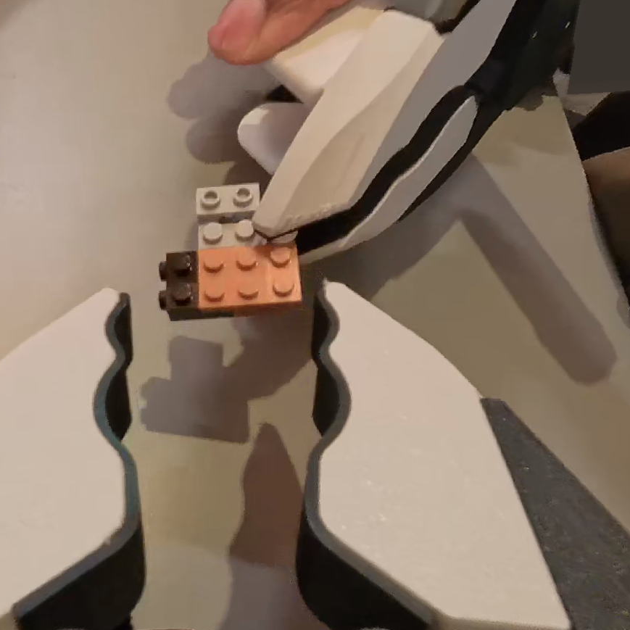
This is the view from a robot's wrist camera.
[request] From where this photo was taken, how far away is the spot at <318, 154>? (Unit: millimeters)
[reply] About 137 millimeters.
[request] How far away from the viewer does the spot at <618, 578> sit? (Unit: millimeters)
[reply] Around 71 millimeters.
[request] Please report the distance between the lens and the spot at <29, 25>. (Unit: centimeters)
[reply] About 23.1 centimeters from the camera.
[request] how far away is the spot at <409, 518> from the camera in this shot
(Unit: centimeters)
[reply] Depth: 7.5 centimeters.
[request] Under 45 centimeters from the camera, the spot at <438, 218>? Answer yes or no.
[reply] yes
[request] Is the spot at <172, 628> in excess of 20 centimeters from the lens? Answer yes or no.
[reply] no
